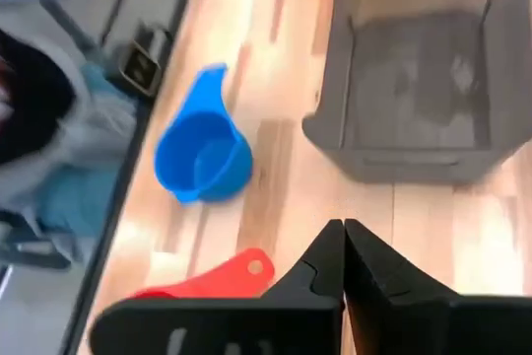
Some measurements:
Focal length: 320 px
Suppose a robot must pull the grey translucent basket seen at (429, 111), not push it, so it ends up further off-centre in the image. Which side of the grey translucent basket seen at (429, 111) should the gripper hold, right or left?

right

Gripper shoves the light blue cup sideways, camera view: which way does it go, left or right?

left

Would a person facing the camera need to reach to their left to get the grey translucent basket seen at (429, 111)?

yes

